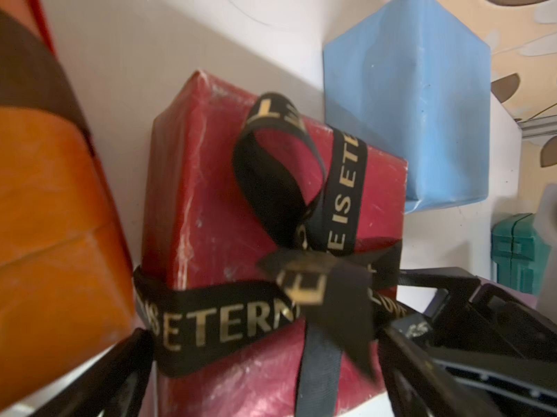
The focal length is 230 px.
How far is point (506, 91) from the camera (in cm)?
47.3
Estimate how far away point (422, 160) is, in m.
0.149
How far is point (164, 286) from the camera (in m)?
0.073
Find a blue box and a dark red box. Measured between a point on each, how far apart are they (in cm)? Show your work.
Blue box: pixel (407, 67), depth ≈ 15.5 cm
Dark red box: pixel (207, 240), depth ≈ 7.3 cm
Gap in the image plane ≈ 14.9 cm
Depth gap = 15.5 − 7.3 = 8.2 cm
Straight-line distance = √(gap in the image plane² + depth gap²) = √(14.9² + 8.2²) = 17.0 cm
